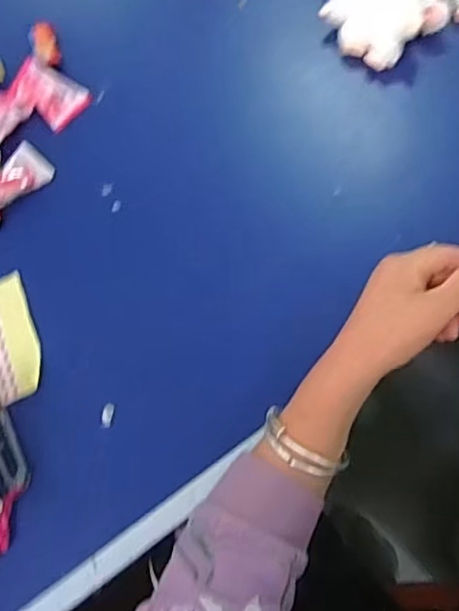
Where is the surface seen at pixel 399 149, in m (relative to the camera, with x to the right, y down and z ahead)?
(0.168, -0.155, 0.572)

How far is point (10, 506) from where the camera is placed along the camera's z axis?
0.47m

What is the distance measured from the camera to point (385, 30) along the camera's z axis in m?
0.59

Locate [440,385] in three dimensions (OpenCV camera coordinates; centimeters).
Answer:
(38.1, 14.4, 104.5)

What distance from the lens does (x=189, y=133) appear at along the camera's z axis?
0.62 metres

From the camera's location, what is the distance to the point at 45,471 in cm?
48.7

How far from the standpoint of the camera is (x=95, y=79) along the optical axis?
2.167 feet

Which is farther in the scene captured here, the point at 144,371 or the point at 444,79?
the point at 444,79

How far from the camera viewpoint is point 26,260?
22.73 inches

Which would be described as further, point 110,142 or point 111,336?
point 110,142

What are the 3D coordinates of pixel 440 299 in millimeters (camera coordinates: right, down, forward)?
(155, -5, 424)

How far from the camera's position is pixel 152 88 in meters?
0.65

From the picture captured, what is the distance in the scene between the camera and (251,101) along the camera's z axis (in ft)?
2.06

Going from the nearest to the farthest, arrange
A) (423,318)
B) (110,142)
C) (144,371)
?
(423,318)
(144,371)
(110,142)

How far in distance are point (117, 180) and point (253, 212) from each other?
0.15 metres

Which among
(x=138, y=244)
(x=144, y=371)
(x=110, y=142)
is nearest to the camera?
(x=144, y=371)

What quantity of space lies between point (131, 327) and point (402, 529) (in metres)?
0.66

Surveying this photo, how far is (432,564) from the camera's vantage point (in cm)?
89.9

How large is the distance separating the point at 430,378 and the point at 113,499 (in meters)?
0.73

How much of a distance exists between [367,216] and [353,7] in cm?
24.4

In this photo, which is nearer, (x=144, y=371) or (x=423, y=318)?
(x=423, y=318)

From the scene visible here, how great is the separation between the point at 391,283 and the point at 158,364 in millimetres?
210

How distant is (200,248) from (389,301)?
0.20 metres
